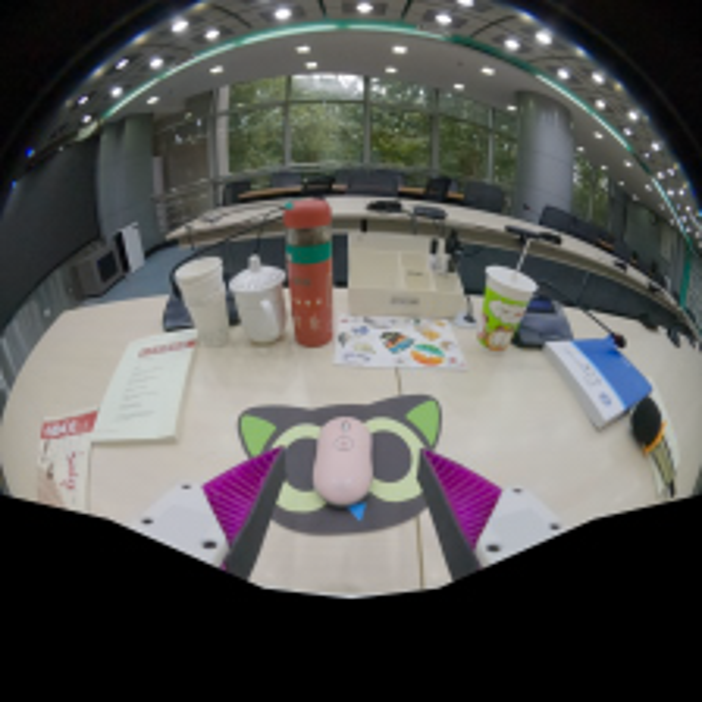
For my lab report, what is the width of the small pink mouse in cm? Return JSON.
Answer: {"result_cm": 5.4}
